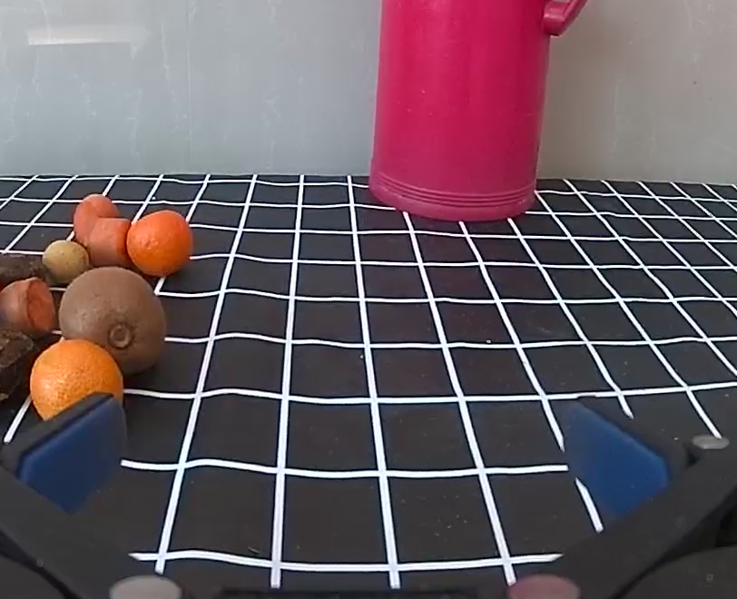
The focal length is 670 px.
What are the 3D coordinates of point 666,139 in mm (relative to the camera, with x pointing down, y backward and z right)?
(-151, -602, 293)

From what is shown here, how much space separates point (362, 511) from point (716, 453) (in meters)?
0.170

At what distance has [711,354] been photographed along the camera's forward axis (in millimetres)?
338

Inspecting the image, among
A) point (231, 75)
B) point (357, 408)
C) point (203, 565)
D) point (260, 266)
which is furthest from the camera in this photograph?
point (231, 75)

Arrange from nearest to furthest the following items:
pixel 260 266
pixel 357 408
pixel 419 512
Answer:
pixel 419 512, pixel 357 408, pixel 260 266

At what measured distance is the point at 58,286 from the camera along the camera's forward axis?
36.4 centimetres

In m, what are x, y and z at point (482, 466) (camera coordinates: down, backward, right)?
(0.067, -0.262, 0.045)

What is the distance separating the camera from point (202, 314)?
0.352 m

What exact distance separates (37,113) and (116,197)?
0.148 m

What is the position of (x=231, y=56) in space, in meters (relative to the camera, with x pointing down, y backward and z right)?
(-0.205, -0.539, -0.116)

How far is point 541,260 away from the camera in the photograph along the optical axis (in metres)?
0.437

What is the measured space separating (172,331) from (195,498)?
119mm

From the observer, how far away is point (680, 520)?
0.228 ft

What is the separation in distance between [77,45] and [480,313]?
41.6 centimetres

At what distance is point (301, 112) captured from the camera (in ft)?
1.857

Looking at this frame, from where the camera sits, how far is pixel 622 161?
61.0 cm

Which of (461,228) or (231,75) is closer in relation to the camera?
(461,228)

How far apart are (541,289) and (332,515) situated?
0.712 feet

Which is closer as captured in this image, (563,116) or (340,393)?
(340,393)

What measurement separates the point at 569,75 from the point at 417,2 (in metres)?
0.195

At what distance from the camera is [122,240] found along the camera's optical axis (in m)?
0.377

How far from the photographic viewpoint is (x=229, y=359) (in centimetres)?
31.7

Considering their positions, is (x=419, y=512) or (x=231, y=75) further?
(x=231, y=75)
